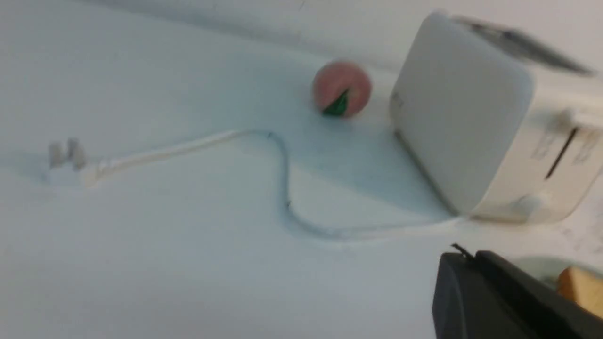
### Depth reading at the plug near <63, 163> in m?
0.332

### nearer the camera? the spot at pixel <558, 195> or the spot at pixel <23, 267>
spot at pixel <23, 267>

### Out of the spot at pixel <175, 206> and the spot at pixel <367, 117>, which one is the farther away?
spot at pixel <367, 117>

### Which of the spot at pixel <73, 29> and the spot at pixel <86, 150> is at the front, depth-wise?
spot at pixel <86, 150>

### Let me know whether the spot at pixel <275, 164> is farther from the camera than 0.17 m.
Yes

